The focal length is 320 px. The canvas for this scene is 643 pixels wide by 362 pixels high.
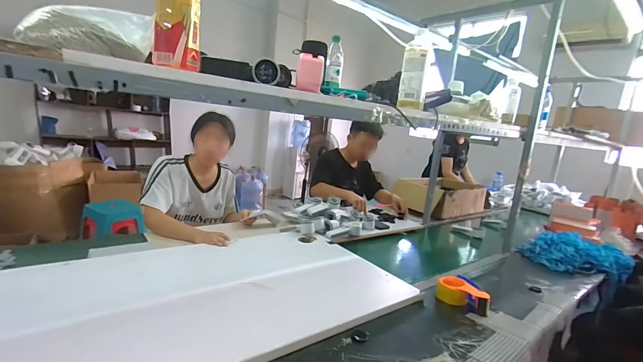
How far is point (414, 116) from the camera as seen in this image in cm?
92.5

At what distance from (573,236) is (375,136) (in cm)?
101.5

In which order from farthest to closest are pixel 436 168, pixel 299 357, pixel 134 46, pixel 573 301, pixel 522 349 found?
pixel 436 168 > pixel 573 301 > pixel 522 349 > pixel 299 357 > pixel 134 46

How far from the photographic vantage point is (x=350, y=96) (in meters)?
0.804

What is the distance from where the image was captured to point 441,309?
989 millimetres

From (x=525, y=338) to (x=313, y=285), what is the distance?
1.792ft

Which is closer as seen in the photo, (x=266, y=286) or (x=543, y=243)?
(x=266, y=286)

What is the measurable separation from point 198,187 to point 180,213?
13.3 centimetres

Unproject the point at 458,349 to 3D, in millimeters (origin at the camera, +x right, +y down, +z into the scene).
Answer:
(315, 390, 746)

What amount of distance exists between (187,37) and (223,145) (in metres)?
0.853

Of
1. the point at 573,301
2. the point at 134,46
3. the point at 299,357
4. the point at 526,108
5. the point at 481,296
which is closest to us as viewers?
the point at 134,46

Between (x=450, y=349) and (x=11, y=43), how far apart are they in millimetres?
952

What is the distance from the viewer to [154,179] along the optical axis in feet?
4.312

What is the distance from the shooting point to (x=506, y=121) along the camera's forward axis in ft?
4.167

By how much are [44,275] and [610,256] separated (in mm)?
1980

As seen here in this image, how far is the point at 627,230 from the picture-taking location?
70.58 inches

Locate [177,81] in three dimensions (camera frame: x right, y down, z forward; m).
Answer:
(-0.229, -0.157, 0.513)

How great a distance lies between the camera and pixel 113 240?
45.25 inches

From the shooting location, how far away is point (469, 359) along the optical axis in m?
0.715

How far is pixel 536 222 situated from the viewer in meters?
2.352

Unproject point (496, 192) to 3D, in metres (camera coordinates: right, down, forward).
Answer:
(1.385, 0.091, 2.559)

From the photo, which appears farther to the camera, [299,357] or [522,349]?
[522,349]

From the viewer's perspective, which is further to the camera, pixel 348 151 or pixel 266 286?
pixel 348 151
